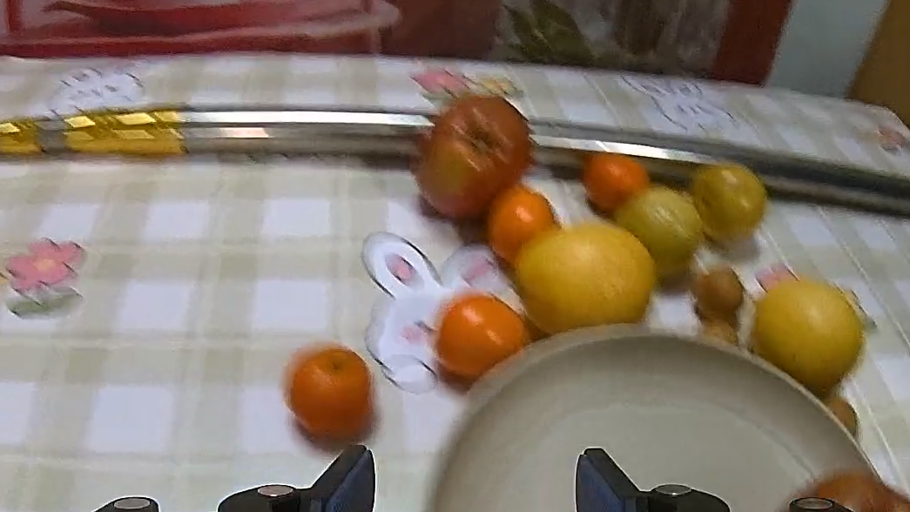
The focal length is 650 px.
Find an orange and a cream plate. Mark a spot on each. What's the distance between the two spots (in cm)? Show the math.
Orange: pixel (481, 328), depth ≈ 25.9 cm
Cream plate: pixel (684, 411), depth ≈ 27.0 cm
Gap across the image ≈ 9.6 cm
Depth gap = 27.0 - 25.9 = 1.1 cm
Straight-line distance = √(gap across the image² + depth gap²) = √(9.6² + 1.1²) = 9.7 cm
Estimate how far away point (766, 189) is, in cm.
42.1
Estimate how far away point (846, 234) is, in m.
0.402
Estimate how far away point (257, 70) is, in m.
0.442
